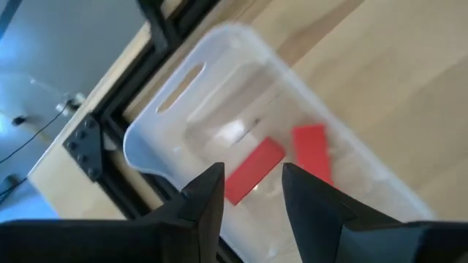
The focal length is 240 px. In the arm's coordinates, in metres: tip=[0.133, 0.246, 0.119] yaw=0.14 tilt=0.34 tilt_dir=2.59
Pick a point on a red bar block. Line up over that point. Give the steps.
Red bar block: at (265, 157)
Where the gripper would land: (282, 135)
Offset right in the picture ~ -0.014 m
Offset up in the picture ~ -0.018 m
Picture right, in the arm's axes = (cos(yaw), sin(yaw)) = (cos(0.14), sin(0.14)) = (0.990, 0.140)
Picture up, in the arm's axes = (-sin(yaw), cos(yaw)) = (-0.140, 0.990)
Move = offset right * picture right + offset up * picture up = -0.014 * (0.990, 0.140) + (-0.018) * (-0.140, 0.990) = (-0.011, -0.020) m
Target = tip + move = (0.133, 0.246) + (-0.011, -0.020) = (0.122, 0.226) m
Distance to move = sqrt((-0.011)**2 + (-0.020)**2) = 0.023 m
Lined up already (within 0.02 m)? 0.023 >= 0.02, so no
